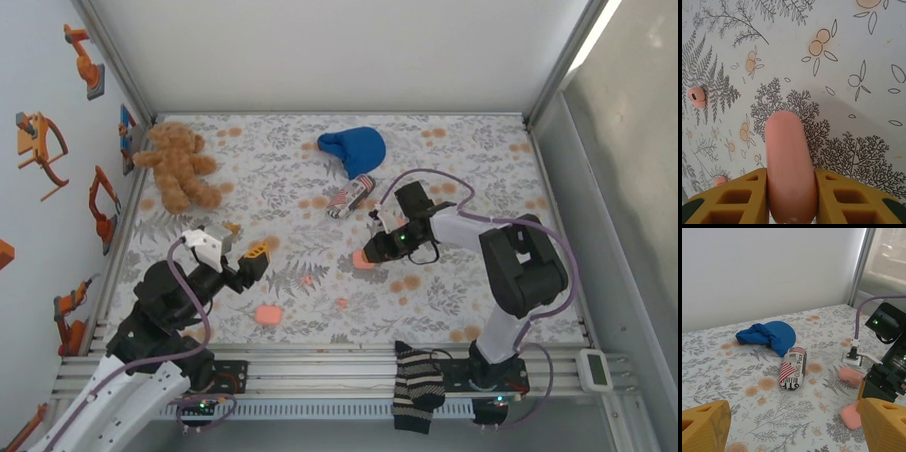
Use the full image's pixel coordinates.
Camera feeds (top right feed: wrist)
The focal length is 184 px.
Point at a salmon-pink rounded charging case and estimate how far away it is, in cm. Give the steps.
Position in the image: (787, 159)
Endpoints: (767, 168), (812, 166)
Size in the image = sqrt((812 - 767)^2 + (168 - 166)^2) = 45 px
Real size: about 2.1 cm
Distance from the camera = focal length * real size / size in the image = 184 * 2.1 / 45 = 8.6 cm
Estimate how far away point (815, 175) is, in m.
0.085
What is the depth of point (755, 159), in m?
0.156
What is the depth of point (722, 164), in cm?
18.9
